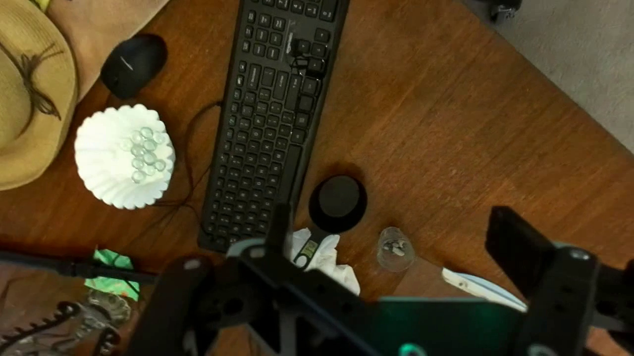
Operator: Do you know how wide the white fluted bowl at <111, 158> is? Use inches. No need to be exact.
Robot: The white fluted bowl at <111, 158> measures 6 in across.
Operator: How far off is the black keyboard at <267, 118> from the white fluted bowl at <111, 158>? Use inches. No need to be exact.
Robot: The distance of the white fluted bowl at <111, 158> from the black keyboard at <267, 118> is about 10 in.
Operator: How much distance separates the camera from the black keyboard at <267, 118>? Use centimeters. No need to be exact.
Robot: From the viewpoint of this photo, the black keyboard at <267, 118> is 51 cm away.
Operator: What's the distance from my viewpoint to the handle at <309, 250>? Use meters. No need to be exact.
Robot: The camera is separated from the handle at <309, 250> by 0.53 m.
